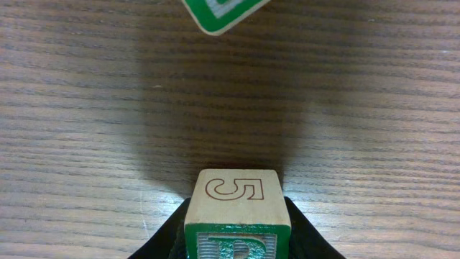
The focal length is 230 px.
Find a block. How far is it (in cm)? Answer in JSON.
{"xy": [237, 218], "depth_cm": 7.1}
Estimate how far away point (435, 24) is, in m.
0.078
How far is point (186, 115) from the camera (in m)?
0.088
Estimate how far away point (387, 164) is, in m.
0.097
